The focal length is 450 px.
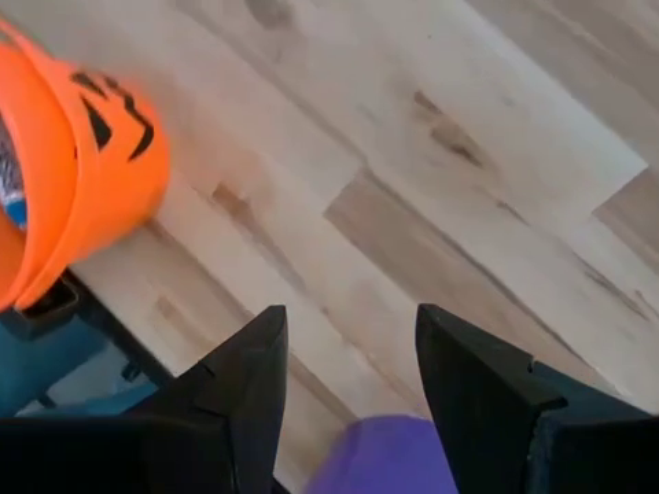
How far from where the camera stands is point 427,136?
0.240 metres

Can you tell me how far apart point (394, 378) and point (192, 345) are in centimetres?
15.0

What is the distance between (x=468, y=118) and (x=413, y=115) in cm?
2.8

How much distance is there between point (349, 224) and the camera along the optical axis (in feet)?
0.873

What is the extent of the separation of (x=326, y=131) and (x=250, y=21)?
7.6 cm

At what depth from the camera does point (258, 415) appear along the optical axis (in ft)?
0.243

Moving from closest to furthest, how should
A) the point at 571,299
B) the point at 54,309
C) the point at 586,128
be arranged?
the point at 586,128
the point at 571,299
the point at 54,309

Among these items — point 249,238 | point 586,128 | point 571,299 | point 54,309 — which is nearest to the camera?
point 586,128

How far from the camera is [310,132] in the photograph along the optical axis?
0.848 ft

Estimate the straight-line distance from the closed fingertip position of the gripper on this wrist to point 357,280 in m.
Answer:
0.165

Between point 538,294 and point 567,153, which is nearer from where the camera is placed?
point 567,153

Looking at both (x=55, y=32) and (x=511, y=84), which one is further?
(x=55, y=32)

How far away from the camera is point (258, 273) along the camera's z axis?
0.294m

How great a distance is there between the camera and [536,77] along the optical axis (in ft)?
0.713

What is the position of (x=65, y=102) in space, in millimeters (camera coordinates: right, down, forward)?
(-123, -68, 203)

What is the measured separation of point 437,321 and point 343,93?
0.603 ft

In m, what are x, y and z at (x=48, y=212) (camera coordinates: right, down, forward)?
(-0.125, -0.016, 0.192)

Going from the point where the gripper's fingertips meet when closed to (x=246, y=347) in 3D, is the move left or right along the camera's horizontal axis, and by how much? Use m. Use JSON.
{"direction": "left", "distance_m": 0.022}

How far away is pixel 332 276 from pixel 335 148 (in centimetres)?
7.8

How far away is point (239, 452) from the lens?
0.062 m

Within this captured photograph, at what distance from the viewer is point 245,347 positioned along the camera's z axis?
8.0 cm

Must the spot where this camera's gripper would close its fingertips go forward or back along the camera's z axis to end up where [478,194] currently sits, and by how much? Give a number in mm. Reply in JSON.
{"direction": "forward", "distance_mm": 130}

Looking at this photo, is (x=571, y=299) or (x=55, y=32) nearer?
(x=571, y=299)

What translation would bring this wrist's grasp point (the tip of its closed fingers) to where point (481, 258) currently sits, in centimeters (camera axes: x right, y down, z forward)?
(7.6, -1.2, 13.8)

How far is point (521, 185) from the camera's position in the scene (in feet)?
0.761

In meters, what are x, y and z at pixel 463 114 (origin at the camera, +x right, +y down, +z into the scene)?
(0.069, -0.068, 0.232)

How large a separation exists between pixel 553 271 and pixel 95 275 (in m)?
0.318
